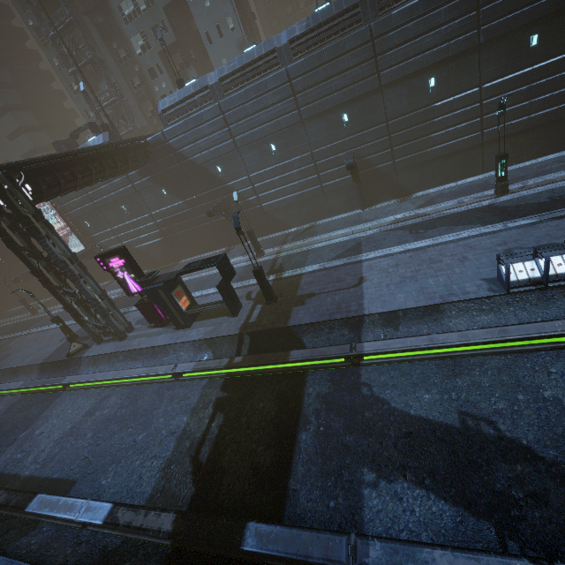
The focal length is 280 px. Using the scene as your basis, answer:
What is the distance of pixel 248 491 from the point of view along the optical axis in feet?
31.4

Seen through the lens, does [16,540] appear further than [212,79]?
No

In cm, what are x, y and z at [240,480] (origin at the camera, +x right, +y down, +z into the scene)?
(-148, 700, 998)

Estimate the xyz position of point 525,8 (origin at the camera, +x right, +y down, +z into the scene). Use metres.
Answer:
(14.34, -16.16, 16.66)

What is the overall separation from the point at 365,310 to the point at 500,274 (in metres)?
5.56

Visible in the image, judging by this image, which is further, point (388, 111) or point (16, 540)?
point (388, 111)

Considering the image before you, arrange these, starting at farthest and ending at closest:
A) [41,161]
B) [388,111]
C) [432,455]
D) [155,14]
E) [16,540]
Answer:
1. [155,14]
2. [388,111]
3. [41,161]
4. [16,540]
5. [432,455]

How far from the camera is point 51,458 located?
47.4ft

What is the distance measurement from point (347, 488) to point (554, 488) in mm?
5153

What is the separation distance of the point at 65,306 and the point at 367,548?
2198cm

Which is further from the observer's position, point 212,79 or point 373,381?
point 212,79

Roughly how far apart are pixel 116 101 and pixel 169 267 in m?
23.6

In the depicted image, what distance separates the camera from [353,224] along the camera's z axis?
74.6ft

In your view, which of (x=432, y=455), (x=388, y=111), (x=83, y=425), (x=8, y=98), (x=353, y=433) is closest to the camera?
(x=432, y=455)

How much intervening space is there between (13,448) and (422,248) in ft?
86.0

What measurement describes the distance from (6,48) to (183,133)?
44.7 metres

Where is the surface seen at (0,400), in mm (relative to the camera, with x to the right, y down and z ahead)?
(-22059, 9217, 22094)

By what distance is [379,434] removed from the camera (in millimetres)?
9555

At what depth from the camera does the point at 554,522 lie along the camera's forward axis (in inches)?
257

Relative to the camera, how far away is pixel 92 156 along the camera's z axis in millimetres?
20188

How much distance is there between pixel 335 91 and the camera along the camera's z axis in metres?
20.8

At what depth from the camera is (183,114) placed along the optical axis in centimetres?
2442

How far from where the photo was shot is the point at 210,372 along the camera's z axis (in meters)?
15.2
